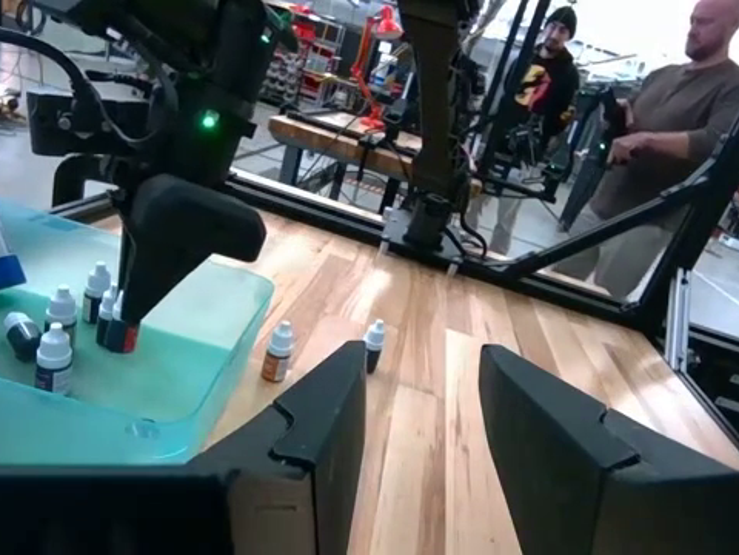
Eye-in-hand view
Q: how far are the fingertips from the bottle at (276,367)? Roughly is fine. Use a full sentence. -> The gap from the gripper tips to the bottle at (276,367) is around 0.29 m.
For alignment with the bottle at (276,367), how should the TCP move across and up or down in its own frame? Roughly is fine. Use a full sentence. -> In the tool frame, pointing the fingers straight at the bottle at (276,367) calls for a shift of 0.09 m left and 0.13 m down.
